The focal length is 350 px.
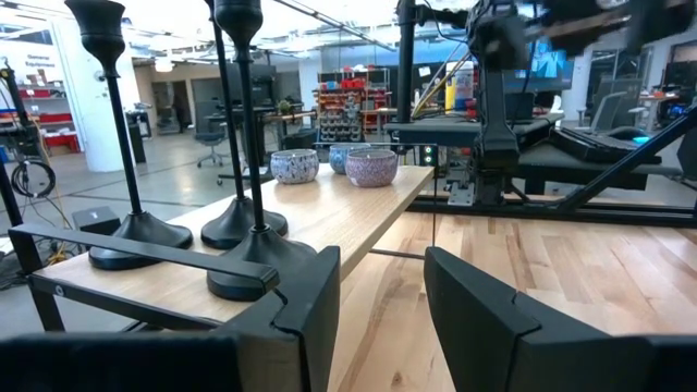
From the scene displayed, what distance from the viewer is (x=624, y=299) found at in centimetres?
45.9

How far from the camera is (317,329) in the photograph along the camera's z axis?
71mm

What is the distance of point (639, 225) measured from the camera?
0.724 m

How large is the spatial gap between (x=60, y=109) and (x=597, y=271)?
5.220 meters

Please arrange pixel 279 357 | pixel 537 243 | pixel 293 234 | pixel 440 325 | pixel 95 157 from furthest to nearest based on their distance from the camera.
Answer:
pixel 95 157, pixel 537 243, pixel 293 234, pixel 440 325, pixel 279 357

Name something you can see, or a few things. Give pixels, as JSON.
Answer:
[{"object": "holders", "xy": [242, 223]}]

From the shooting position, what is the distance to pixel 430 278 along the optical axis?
10.0cm

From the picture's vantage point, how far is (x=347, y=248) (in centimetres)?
28.6

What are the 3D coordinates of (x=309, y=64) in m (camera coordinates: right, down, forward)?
(-0.475, -1.541, 4.017)

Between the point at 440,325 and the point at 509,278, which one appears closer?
the point at 440,325

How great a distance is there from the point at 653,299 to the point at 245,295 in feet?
1.729

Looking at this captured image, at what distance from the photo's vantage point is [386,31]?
13.066 feet

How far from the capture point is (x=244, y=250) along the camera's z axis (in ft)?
0.770

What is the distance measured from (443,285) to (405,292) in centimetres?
41.2

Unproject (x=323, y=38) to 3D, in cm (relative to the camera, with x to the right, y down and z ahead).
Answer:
(-30.7, -180.3, 393.2)

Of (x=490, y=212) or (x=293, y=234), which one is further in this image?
(x=490, y=212)

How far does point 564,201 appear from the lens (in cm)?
77.8

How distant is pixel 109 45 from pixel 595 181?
85.0 centimetres
